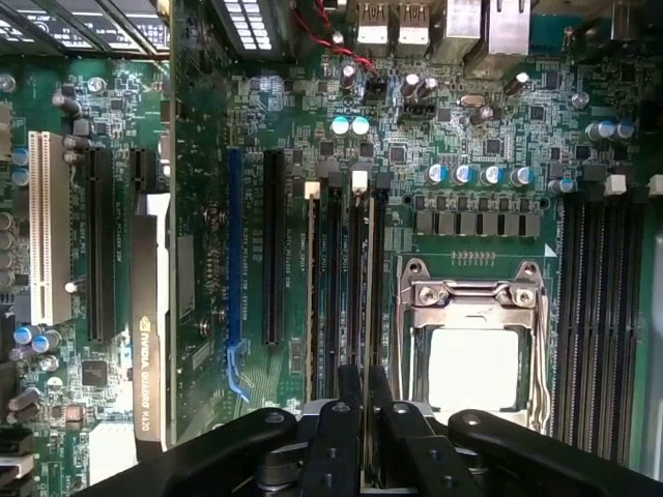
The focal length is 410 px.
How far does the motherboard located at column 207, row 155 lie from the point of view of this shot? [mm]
Measured from the camera, the motherboard located at column 207, row 155 is 151 millimeters away.
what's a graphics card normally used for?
it processes and outputs images to a computer's display.
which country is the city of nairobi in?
kenya
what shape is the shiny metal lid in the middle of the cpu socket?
roughly square
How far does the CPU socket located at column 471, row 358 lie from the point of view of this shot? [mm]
In this image, the depth of the CPU socket located at column 471, row 358 is roughly 192 millimeters.
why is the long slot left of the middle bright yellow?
it's actually blue, not yellow
